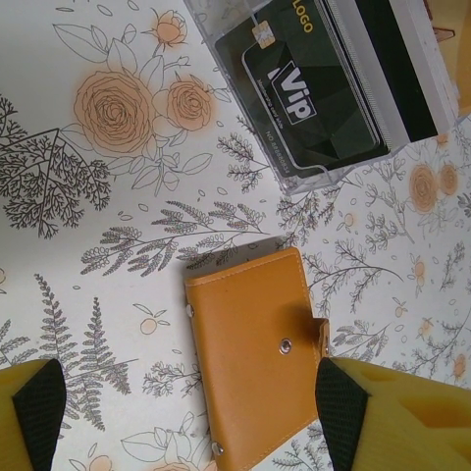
Operator: Calling sorted(objects, key=lambda o: o.y) on pixel coordinates with y pointing down, which is last, the black card at pixel (300, 93) or the silver snap stud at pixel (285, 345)?
Robot: The silver snap stud
Operator: Gripper's leading side when heading for the silver snap stud, camera view: left or right?
Robot: Right
Operator: If the gripper pushed the black card at pixel (300, 93) sideways away from itself, which way would the black card at pixel (300, 93) slide, left or right, from the camera's view?
Robot: Right
Operator: Which of the black card at pixel (300, 93) or the silver snap stud sits with a smaller gap to the image's upper border?
Robot: The black card
